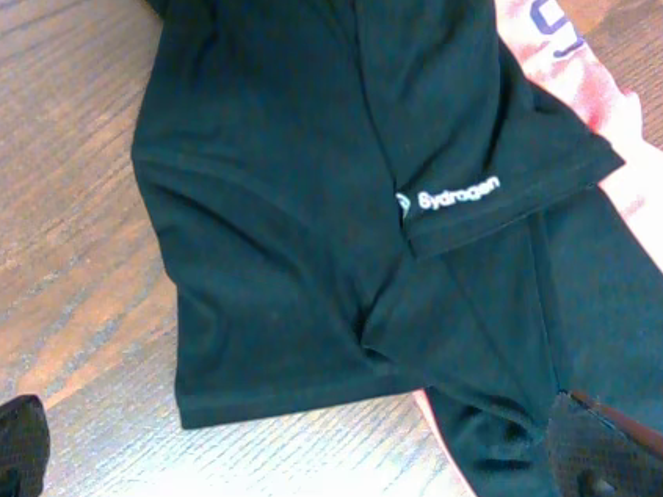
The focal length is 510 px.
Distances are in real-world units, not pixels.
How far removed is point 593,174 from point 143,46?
0.291 m

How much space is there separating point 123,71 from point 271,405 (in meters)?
0.223

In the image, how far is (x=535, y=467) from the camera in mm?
319

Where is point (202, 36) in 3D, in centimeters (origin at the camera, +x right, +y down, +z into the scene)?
(-7.9, -13.0, 30.6)

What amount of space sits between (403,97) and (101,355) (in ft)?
0.778

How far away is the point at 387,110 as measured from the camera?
31.3cm

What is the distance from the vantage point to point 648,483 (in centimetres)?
6.8

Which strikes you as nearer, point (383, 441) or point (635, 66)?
point (383, 441)

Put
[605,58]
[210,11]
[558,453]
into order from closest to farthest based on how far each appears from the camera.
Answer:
[558,453]
[210,11]
[605,58]

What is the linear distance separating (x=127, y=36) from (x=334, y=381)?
0.248 meters

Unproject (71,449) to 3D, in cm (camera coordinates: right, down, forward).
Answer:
(-14.9, 11.5, 28.0)

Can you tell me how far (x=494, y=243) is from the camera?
0.319m

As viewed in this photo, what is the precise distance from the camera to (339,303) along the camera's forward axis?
1.002 ft

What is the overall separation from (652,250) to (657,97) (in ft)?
0.362

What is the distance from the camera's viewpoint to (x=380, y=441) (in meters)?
0.312

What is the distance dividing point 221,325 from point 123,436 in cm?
8.6

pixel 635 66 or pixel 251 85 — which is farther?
pixel 635 66

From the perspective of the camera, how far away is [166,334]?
29.5 centimetres

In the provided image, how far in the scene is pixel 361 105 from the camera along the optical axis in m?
0.311

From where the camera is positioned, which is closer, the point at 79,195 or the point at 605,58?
the point at 79,195

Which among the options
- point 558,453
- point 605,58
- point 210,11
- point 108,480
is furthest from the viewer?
point 605,58

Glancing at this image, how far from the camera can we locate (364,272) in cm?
30.7

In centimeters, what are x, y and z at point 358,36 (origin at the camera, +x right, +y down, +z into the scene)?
(1.6, -12.9, 31.1)
